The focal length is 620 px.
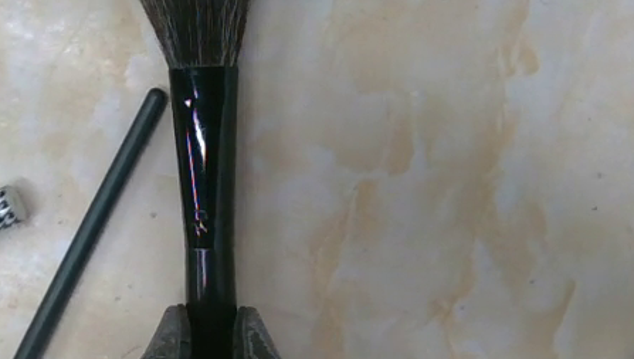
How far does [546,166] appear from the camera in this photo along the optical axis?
15.9 cm

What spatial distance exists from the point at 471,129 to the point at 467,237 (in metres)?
0.026

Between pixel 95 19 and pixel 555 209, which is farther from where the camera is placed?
pixel 555 209

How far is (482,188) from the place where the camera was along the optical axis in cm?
15.7

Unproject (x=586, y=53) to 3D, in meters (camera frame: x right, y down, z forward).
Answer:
(0.063, -0.029, 0.158)

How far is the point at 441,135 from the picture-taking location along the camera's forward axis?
0.154m

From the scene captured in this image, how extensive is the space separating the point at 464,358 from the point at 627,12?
0.092 meters

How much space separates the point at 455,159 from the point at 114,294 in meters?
0.090

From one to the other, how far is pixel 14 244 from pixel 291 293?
0.069m

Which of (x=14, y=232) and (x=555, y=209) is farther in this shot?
(x=555, y=209)

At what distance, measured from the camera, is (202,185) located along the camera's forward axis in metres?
0.136

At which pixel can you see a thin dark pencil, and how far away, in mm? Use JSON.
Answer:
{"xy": [80, 253], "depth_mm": 141}

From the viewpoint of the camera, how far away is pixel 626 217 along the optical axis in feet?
0.536

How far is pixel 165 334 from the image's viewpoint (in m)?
0.118

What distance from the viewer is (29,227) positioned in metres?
0.140

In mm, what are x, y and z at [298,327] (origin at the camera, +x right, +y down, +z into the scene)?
(-5, 37, 152)

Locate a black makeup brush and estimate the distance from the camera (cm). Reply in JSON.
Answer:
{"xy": [204, 139], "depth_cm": 13.6}

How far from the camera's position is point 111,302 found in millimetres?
144
